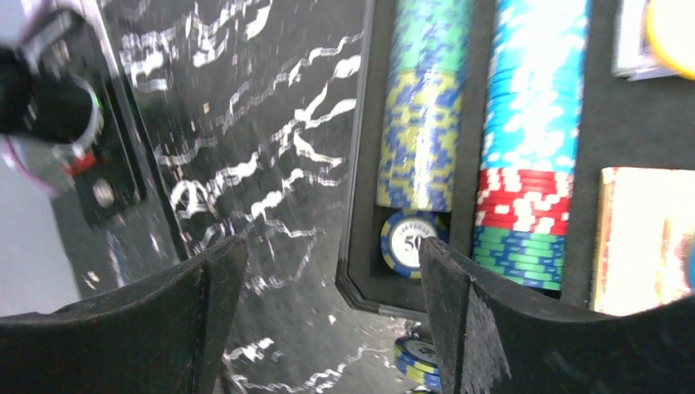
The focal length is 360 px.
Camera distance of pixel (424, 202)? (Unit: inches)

6.7 inches

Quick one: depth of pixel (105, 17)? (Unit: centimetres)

34.2 centimetres

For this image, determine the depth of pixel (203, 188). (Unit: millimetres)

294 millimetres

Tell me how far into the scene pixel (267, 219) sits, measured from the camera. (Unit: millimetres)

273 millimetres

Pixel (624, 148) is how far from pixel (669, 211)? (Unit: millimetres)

32 millimetres

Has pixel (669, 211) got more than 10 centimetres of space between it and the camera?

Yep

